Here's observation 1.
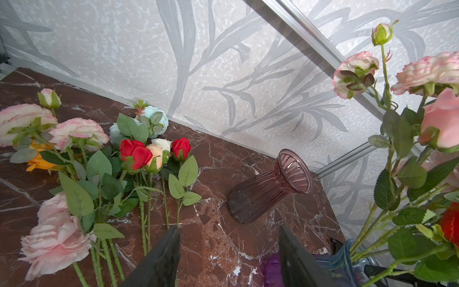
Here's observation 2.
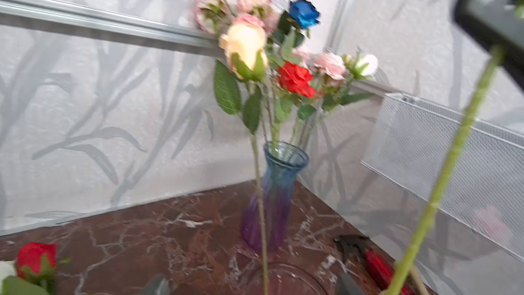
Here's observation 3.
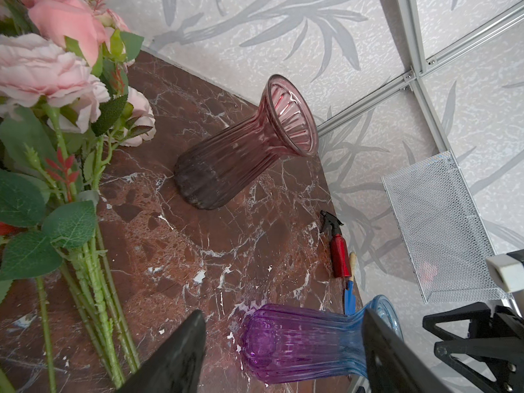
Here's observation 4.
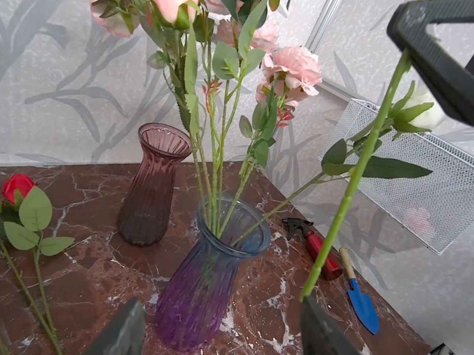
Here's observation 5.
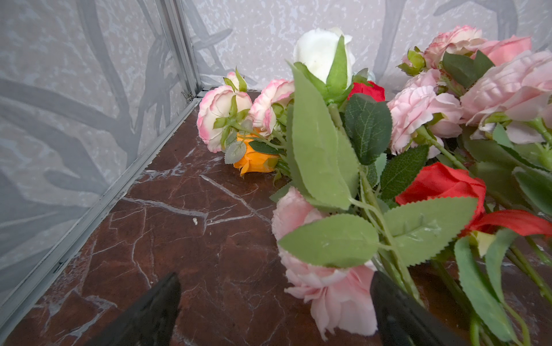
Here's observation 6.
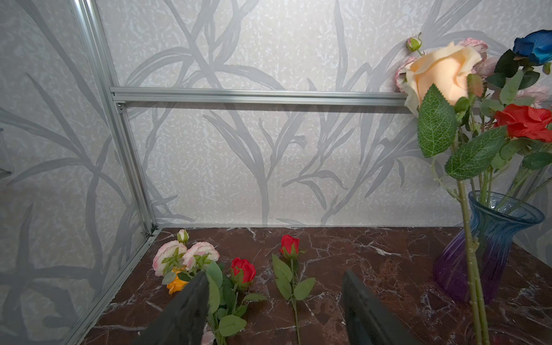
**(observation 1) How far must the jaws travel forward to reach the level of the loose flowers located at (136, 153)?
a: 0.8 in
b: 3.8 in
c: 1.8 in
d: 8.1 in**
d: 8.1 in

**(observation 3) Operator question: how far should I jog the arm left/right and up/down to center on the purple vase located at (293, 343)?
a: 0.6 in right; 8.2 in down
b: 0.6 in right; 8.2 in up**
a: 0.6 in right; 8.2 in down

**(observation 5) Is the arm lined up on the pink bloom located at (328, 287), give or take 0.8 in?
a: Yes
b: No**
b: No

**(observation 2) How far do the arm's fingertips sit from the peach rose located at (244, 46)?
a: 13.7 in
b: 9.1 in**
b: 9.1 in

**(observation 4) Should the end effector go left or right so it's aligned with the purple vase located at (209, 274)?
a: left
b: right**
a: left

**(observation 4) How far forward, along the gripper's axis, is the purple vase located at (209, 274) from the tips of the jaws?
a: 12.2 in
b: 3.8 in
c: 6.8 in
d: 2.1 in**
c: 6.8 in

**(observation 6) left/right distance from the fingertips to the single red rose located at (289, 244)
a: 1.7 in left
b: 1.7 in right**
b: 1.7 in right

